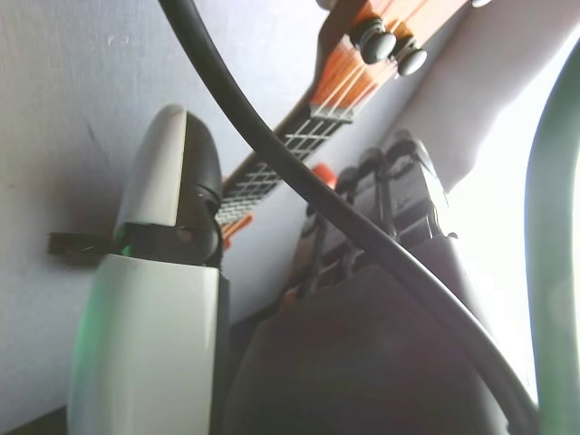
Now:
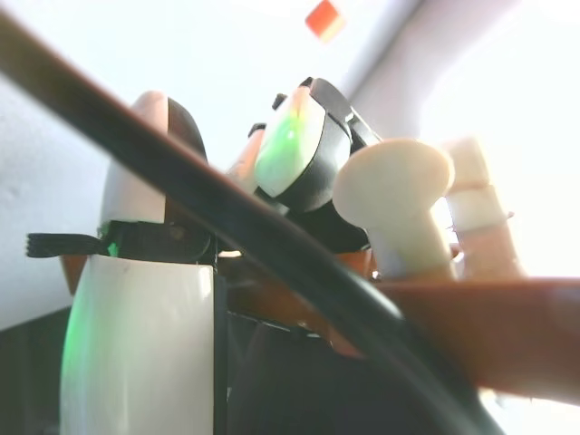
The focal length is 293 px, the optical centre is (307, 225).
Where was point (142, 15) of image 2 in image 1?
[180, 58]
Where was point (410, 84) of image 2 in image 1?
[451, 118]
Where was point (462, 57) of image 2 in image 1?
[511, 82]
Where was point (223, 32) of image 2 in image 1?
[263, 75]
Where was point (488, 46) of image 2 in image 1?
[541, 68]
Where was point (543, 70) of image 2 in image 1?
out of view
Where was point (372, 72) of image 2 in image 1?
[404, 113]
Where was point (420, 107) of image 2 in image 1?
[468, 139]
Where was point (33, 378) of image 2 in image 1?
out of view
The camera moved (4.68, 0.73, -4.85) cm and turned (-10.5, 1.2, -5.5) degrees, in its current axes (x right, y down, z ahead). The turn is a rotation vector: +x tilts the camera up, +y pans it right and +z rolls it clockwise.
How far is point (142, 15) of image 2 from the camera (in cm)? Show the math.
In image 1: (180, 58)
Lens distortion: small
With the camera's turn undone = (180, 58) rotated by (10.5, -1.2, 5.5) degrees = (176, -39)
Disparity in y = -39 - 15 = -54 px
Pixels from centre = -39 - 225 = -264 px
Depth = (focal length · move down - pixels from centre · move ahead) / disparity = (293 · 0.73 - (-264) · (-4.85)) / (-54) = (213.89 - 1280.4) / (-54) = -1066.51 / (-54) = 19.8 cm
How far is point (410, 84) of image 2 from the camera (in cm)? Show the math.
In image 1: (451, 118)
Lens distortion: small
With the camera's turn undone = (451, 118) rotated by (10.5, -1.2, 5.5) degrees = (468, 69)
Disparity in x = 468 - 410 = 58 px
Pixels from centre = 468 - 307 = 161 px
Depth = (focal length · move right - pixels from centre · move ahead) / disparity = (293 · 4.68 - 161 · (-4.85)) / 58 = (1371.24 - (-780.85)) / 58 = 2152.09 / 58 = 37.1 cm
